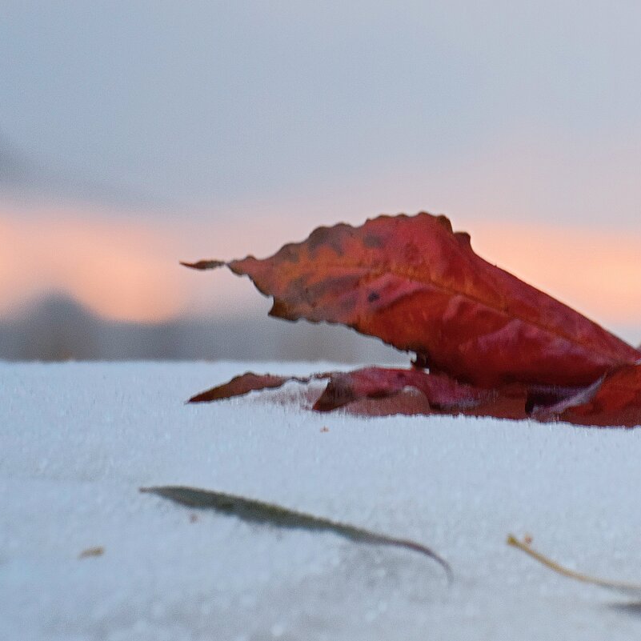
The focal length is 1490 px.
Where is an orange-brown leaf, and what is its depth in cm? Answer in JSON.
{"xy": [434, 302], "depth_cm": 27.8}
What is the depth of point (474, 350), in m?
0.278
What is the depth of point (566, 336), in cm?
28.2
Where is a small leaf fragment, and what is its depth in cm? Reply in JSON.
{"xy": [284, 517], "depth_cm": 19.8}
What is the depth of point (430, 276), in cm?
27.9
